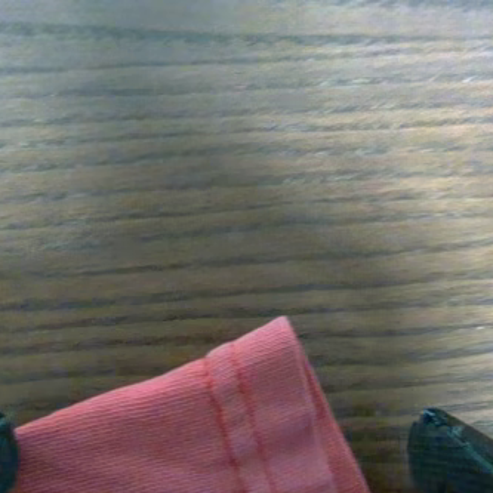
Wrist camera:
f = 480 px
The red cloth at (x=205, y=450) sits 4 millimetres from the gripper's fingertips.
